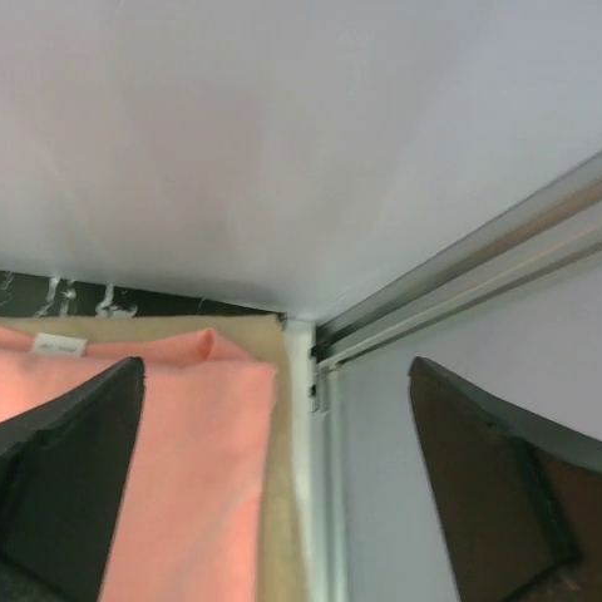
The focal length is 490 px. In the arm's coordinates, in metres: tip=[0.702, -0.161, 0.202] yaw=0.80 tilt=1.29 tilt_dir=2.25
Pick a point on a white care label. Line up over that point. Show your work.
White care label: at (45, 344)
Where the gripper would land: (187, 430)
Gap right in the image: about -0.074 m
Gap up in the image: about 0.039 m
Image right, in the arm's axes = (cos(yaw), sin(yaw)) = (cos(0.80), sin(0.80)) = (0.697, 0.717)
Image up, in the arm's axes = (-sin(yaw), cos(yaw)) = (-0.717, 0.697)
Move = gap right * image right + gap up * image up = -0.074 * (0.697, 0.717) + 0.039 * (-0.717, 0.697) = (-0.080, -0.026) m
New position = tip + move = (0.702, -0.161) + (-0.080, -0.026) = (0.622, -0.187) m
Length of the move = sqrt((-0.080)^2 + (-0.026)^2) = 0.084 m
Lined up before moving (within 0.02 m)? 0.084 >= 0.02, so no
